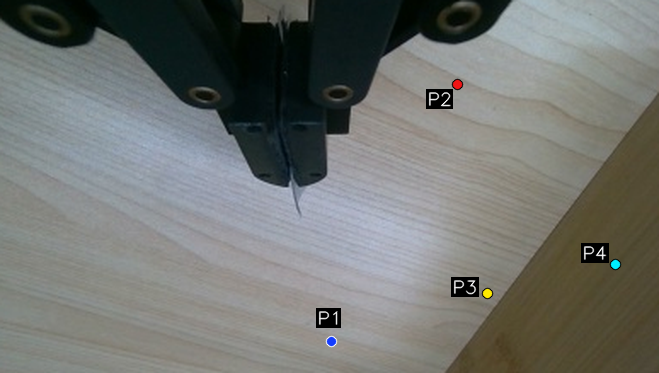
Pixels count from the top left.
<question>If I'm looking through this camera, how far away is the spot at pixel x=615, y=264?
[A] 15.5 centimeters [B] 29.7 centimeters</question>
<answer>[A] 15.5 centimeters</answer>
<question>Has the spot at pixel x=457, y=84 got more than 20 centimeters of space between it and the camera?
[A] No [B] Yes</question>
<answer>[A] No</answer>
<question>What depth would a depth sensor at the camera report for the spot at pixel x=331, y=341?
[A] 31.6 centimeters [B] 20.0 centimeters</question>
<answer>[B] 20.0 centimeters</answer>
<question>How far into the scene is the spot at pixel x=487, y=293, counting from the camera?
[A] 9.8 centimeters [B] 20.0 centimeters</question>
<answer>[B] 20.0 centimeters</answer>
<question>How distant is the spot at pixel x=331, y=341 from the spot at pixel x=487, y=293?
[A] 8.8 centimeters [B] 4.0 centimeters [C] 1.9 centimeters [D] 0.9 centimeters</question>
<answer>[A] 8.8 centimeters</answer>
